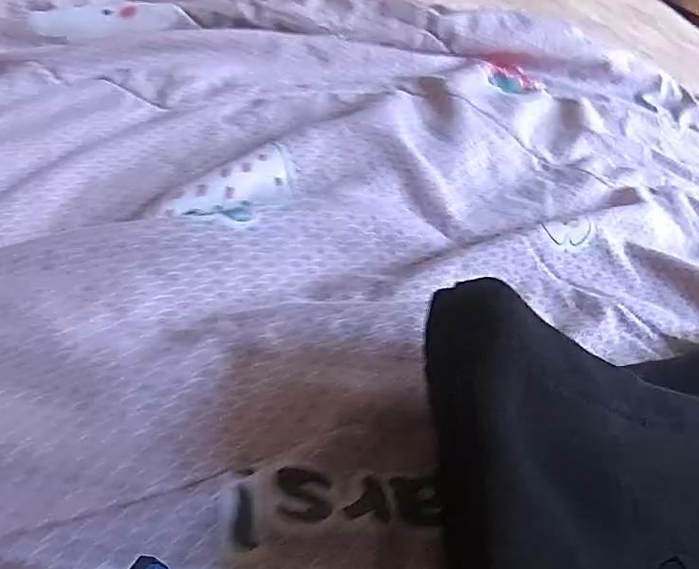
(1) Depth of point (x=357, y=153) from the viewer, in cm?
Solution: 27.3 cm
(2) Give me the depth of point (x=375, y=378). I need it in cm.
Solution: 17.9 cm
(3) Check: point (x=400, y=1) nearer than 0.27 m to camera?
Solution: no
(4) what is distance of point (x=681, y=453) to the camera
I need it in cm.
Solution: 15.4 cm
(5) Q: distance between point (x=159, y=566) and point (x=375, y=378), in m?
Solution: 0.095 m
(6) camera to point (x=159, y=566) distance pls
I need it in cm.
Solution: 9.9 cm
